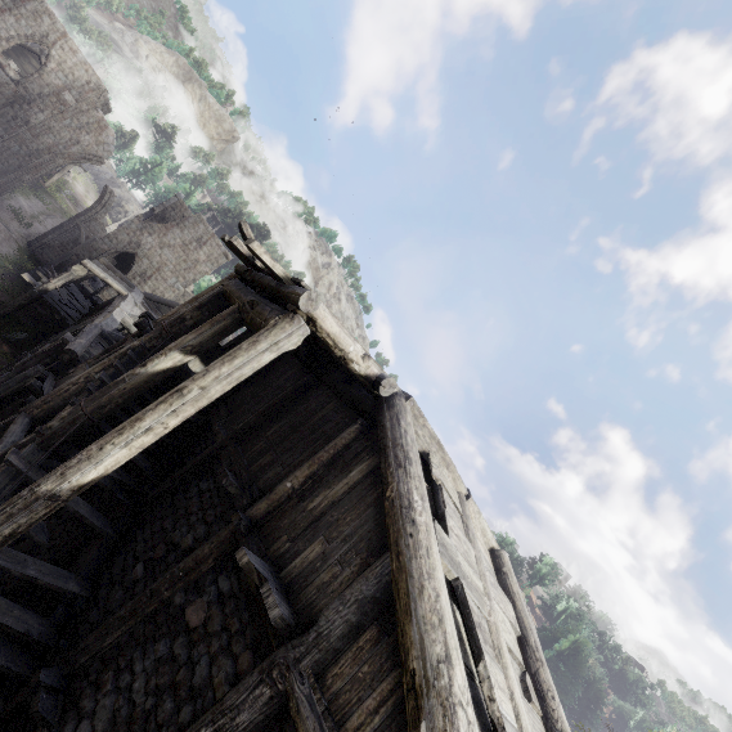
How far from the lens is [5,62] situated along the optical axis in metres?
28.6

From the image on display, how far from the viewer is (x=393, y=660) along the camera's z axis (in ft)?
12.3

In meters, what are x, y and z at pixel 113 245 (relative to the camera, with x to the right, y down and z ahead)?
(-18.50, -8.82, 30.06)

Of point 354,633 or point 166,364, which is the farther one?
point 166,364

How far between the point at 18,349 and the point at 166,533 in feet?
61.9

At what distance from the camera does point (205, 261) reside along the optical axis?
33.2 metres

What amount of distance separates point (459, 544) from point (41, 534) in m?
6.44

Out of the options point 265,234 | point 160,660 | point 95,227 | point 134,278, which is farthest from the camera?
point 265,234

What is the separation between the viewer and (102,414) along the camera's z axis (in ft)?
22.7

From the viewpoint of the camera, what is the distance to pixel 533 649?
7.19 m

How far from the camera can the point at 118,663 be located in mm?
5063

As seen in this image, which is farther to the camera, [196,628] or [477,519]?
[477,519]

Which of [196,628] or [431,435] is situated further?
[431,435]

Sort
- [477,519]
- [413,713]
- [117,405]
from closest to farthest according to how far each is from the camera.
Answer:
[413,713] < [117,405] < [477,519]

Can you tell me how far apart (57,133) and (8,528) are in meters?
32.4

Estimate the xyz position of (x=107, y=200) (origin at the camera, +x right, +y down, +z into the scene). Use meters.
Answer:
(-18.28, -11.68, 29.02)

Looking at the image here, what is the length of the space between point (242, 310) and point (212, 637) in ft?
15.9

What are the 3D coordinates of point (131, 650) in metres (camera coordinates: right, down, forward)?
(-2.99, 3.63, 5.14)

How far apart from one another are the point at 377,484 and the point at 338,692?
2368 millimetres

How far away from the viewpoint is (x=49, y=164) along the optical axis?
27282 mm

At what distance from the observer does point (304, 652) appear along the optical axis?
13.1 ft

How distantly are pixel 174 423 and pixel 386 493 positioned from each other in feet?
9.50

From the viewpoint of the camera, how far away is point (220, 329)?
747 centimetres
